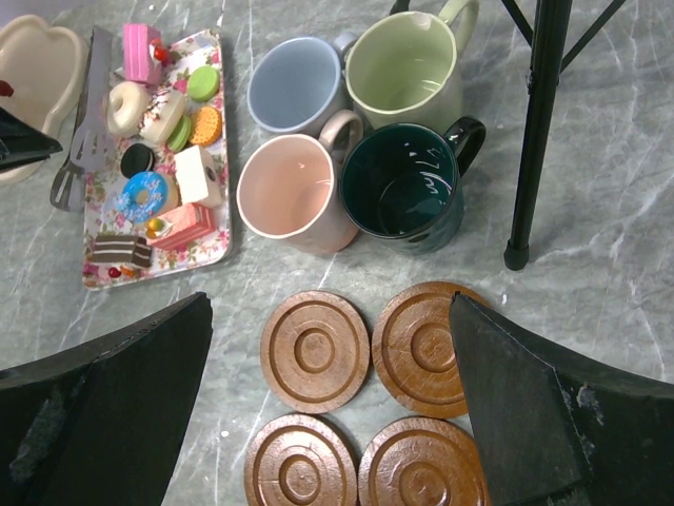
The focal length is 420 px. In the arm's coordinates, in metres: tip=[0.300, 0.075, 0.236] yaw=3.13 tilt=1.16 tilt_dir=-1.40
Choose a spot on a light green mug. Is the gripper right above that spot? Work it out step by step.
Light green mug: pixel (403, 76)
Spot straight below the gripper: (438, 332)
Error right in the picture: about -0.011 m
Error up in the picture: about 0.219 m
Picture right, in the arm's axes = (cos(yaw), sin(yaw)) = (cos(3.13), sin(3.13)) = (-1.000, 0.012)
Picture up, in the arm's axes = (-sin(yaw), cos(yaw)) = (-0.012, -1.000)
Move = error right * picture right + error up * picture up = -0.011 * (-1.000, 0.012) + 0.219 * (-0.012, -1.000) = (0.008, -0.219) m
Target = tip + move = (0.300, 0.075) + (0.008, -0.219) = (0.308, -0.144) m
Length of the move = sqrt(0.008^2 + (-0.219)^2) = 0.219 m
Lined up (within 0.02 m)? 0.219 >= 0.02, so no
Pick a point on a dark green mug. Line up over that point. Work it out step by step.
Dark green mug: pixel (401, 192)
Spot straight below the gripper: (438, 332)
Error right in the picture: about -0.022 m
Error up in the picture: about 0.122 m
Picture right, in the arm's axes = (cos(yaw), sin(yaw)) = (cos(3.13), sin(3.13)) = (-1.000, 0.012)
Picture up, in the arm's axes = (-sin(yaw), cos(yaw)) = (-0.012, -1.000)
Move = error right * picture right + error up * picture up = -0.022 * (-1.000, 0.012) + 0.122 * (-0.012, -1.000) = (0.021, -0.122) m
Target = tip + move = (0.300, 0.075) + (0.021, -0.122) = (0.321, -0.047) m
Length of the move = sqrt(0.021^2 + (-0.122)^2) = 0.124 m
Lined up already (within 0.02 m)? 0.124 >= 0.02, so no
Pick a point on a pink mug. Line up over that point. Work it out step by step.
Pink mug: pixel (289, 200)
Spot straight below the gripper: (438, 332)
Error right in the picture: about -0.125 m
Error up in the picture: about 0.122 m
Picture right, in the arm's axes = (cos(yaw), sin(yaw)) = (cos(3.13), sin(3.13)) = (-1.000, 0.012)
Picture up, in the arm's axes = (-sin(yaw), cos(yaw)) = (-0.012, -1.000)
Move = error right * picture right + error up * picture up = -0.125 * (-1.000, 0.012) + 0.122 * (-0.012, -1.000) = (0.124, -0.123) m
Target = tip + move = (0.300, 0.075) + (0.124, -0.123) = (0.424, -0.048) m
Length of the move = sqrt(0.124^2 + (-0.123)^2) = 0.175 m
Lined up already (within 0.02 m)? 0.175 >= 0.02, so no
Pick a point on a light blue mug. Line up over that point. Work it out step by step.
Light blue mug: pixel (296, 89)
Spot straight below the gripper: (438, 332)
Error right in the picture: about -0.101 m
Error up in the picture: about 0.211 m
Picture right, in the arm's axes = (cos(yaw), sin(yaw)) = (cos(3.13), sin(3.13)) = (-1.000, 0.012)
Picture up, in the arm's axes = (-sin(yaw), cos(yaw)) = (-0.012, -1.000)
Move = error right * picture right + error up * picture up = -0.101 * (-1.000, 0.012) + 0.211 * (-0.012, -1.000) = (0.098, -0.212) m
Target = tip + move = (0.300, 0.075) + (0.098, -0.212) = (0.398, -0.137) m
Length of the move = sqrt(0.098^2 + (-0.212)^2) = 0.234 m
Lined up already (within 0.02 m)? 0.234 >= 0.02, so no
